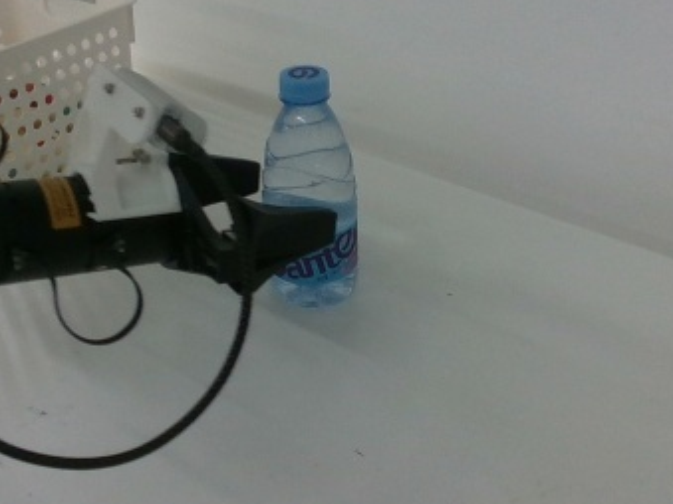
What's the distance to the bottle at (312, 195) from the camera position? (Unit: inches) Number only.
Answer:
23.0
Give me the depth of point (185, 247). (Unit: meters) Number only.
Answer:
0.507
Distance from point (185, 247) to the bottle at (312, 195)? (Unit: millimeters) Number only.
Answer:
110
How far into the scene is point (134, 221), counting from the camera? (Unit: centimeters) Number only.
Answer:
48.8
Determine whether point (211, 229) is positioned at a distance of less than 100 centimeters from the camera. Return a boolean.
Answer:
True
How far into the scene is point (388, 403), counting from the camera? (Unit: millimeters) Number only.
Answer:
551
